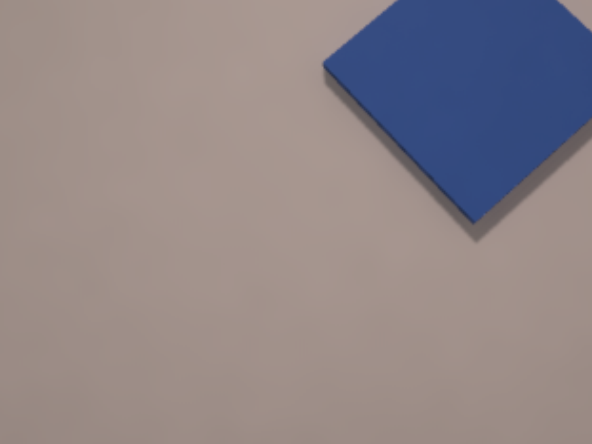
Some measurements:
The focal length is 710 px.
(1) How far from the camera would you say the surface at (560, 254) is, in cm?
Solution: Around 16.8 centimeters.
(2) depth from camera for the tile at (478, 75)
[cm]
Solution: Around 17.6 centimeters.
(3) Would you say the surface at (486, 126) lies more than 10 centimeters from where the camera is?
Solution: Yes.
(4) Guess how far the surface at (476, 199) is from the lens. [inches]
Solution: Around 6.7 inches.
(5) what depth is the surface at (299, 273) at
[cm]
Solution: Around 17.4 centimeters.
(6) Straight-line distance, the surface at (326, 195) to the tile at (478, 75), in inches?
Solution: Around 1.9 inches.
